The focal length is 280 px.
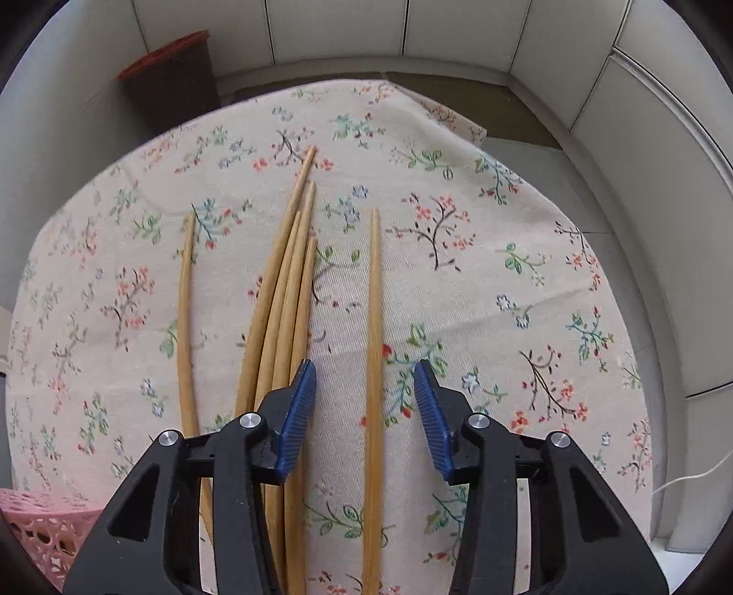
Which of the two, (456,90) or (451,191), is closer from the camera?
(451,191)

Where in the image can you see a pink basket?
(41,527)

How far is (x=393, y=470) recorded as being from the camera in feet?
0.353

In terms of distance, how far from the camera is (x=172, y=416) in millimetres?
111

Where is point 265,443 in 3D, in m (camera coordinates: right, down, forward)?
(-0.030, 0.042, 0.072)

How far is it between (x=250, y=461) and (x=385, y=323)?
0.288ft

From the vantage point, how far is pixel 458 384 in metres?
0.123

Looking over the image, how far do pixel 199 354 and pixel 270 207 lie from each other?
0.093 metres

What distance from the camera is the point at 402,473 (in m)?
0.107

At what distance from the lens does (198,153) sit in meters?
0.169

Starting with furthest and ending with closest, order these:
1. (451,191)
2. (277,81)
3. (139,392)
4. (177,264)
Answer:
(277,81) > (451,191) > (177,264) > (139,392)

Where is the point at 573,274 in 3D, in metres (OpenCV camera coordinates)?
(0.135, -0.017, 0.149)

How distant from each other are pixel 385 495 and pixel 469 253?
0.132 m

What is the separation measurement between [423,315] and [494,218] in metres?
0.087

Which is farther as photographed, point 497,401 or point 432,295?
point 432,295

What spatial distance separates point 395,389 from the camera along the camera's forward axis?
0.122m

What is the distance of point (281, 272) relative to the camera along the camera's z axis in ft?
0.456

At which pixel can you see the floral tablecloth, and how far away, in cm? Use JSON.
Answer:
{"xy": [481, 284], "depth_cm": 14.4}

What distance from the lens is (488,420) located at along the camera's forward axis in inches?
2.99
